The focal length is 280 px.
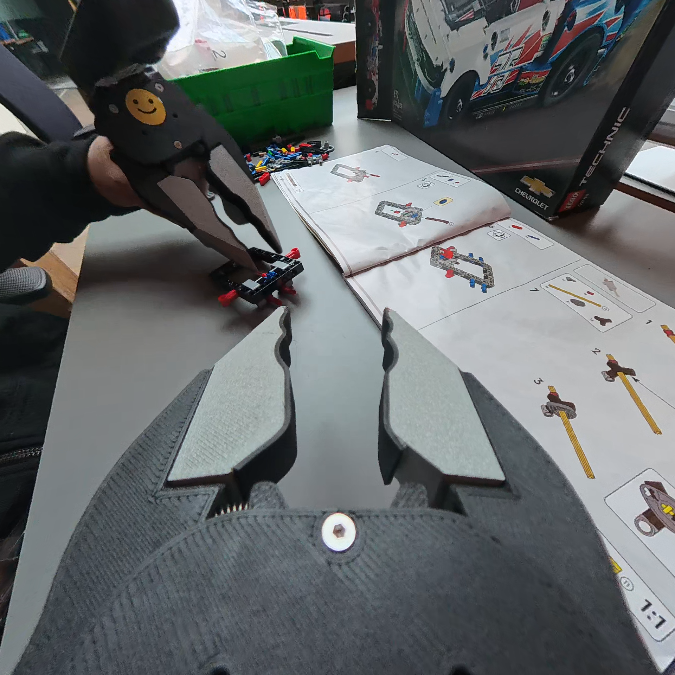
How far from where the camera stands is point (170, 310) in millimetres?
262

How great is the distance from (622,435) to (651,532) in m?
0.047

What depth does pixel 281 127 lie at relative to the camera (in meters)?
0.506

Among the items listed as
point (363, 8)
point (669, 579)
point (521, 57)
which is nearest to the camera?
point (669, 579)

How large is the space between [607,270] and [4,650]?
448 millimetres

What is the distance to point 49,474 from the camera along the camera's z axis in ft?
0.585

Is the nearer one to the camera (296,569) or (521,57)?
(296,569)

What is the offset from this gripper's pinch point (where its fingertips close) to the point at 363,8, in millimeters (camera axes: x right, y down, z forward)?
(40, -487, 278)

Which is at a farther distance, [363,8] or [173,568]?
[363,8]

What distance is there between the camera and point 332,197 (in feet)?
1.181

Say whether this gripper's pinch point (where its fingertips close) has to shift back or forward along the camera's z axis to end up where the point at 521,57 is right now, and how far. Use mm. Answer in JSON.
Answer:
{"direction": "forward", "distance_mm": 120}

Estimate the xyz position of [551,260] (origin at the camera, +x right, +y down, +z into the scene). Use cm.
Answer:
(18.9, -6.8, 25.0)

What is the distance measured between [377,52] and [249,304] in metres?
0.500

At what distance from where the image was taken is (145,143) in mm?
216

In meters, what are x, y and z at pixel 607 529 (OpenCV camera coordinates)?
(0.128, 0.091, 0.134)

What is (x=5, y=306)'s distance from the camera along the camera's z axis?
0.270 m

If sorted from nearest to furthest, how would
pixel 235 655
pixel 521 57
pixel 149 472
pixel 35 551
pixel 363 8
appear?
pixel 235 655 < pixel 149 472 < pixel 35 551 < pixel 521 57 < pixel 363 8

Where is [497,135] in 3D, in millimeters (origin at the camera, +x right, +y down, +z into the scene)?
(182, -229, 322)

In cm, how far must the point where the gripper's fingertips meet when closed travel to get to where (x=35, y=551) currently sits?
20.8

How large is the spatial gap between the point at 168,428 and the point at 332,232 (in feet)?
0.875

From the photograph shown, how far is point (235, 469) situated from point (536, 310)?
23.9 centimetres

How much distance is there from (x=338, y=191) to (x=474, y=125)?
0.182 metres

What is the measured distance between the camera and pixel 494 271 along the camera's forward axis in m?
0.248

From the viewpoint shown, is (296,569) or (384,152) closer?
(296,569)

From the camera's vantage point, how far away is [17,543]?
0.589ft

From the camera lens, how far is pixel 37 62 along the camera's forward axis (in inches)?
145.74

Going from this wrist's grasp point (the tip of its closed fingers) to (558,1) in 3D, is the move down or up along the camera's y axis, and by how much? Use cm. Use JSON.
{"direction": "up", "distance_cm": 26.1}
